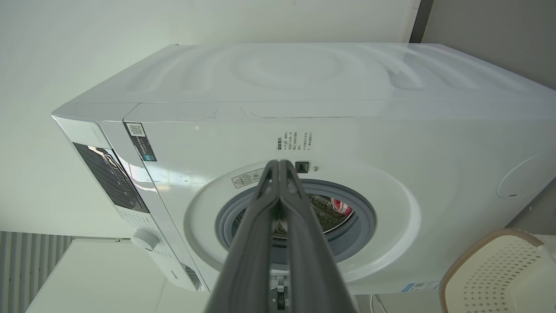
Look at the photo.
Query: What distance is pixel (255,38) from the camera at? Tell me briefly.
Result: The distance between the lens and pixel (255,38) is 75.7 centimetres.
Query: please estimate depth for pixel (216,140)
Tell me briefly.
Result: The range from the camera to pixel (216,140) is 29.9 centimetres.
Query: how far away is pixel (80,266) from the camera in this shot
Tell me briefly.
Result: Measured from the camera, pixel (80,266) is 138.0 centimetres away.
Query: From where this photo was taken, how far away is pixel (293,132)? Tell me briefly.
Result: From the viewpoint of this photo, pixel (293,132) is 29.2 centimetres away.
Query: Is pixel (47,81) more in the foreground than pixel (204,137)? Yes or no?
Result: No.
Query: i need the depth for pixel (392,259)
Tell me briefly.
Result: Relative to the camera, pixel (392,259) sits at a depth of 51.7 centimetres.
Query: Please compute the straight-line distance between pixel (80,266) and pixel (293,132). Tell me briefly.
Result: The distance of pixel (80,266) from pixel (293,132) is about 190.3 centimetres.
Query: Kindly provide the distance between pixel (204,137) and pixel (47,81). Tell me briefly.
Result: A string stretched from pixel (204,137) to pixel (47,81) would measure 102.1 centimetres.
